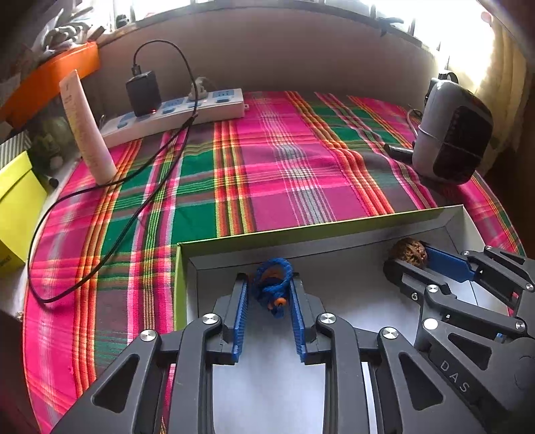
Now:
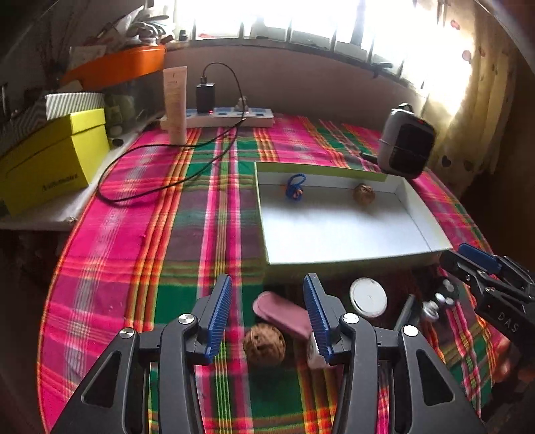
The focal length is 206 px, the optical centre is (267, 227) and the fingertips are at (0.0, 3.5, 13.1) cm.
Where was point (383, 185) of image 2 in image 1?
[432, 222]
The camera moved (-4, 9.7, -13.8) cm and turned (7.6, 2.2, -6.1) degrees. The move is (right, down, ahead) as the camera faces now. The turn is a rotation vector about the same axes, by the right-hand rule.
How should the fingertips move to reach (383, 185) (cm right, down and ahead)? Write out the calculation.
Match in image 1: (432, 222)
Lens distortion: too large to triangulate
Estimated depth ≈ 28.5 cm
Right of the camera ≈ 18.5 cm
Down from the camera ≈ -6.6 cm
Offset = (right, down, depth) - fingertips = (18.5, -6.6, 28.5) - (0.0, 3.5, 13.1) = (18.5, -10.1, 15.4) cm
Would the fingertips close on that exact spot? no
